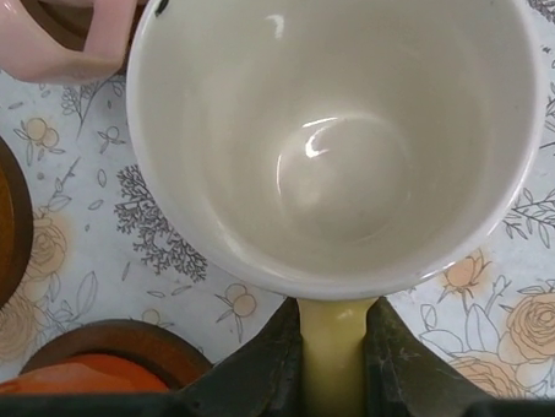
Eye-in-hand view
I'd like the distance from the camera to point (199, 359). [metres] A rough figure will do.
0.23
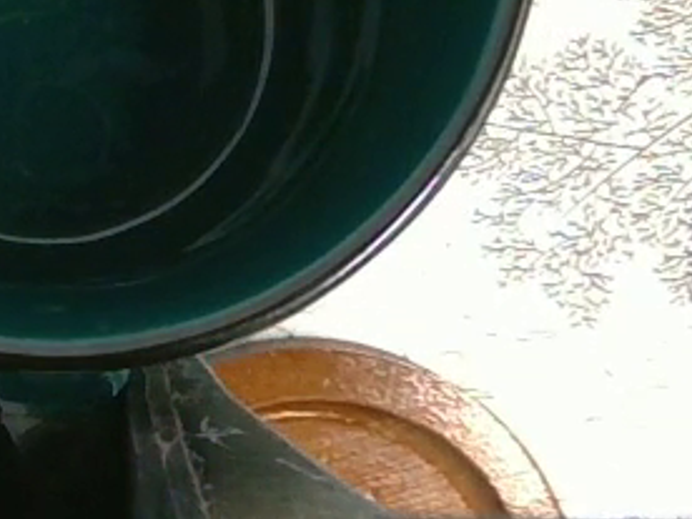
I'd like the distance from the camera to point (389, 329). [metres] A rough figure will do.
0.23
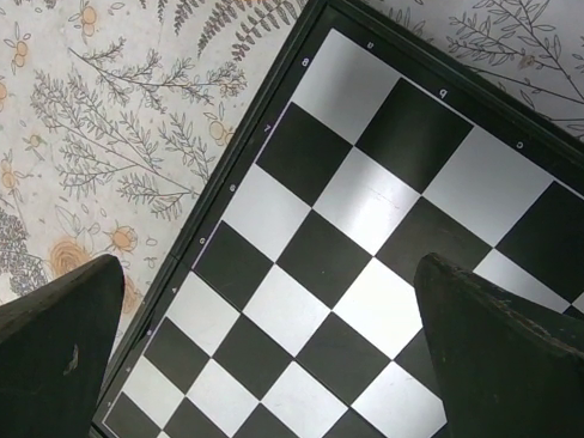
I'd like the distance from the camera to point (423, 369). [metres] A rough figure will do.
0.24
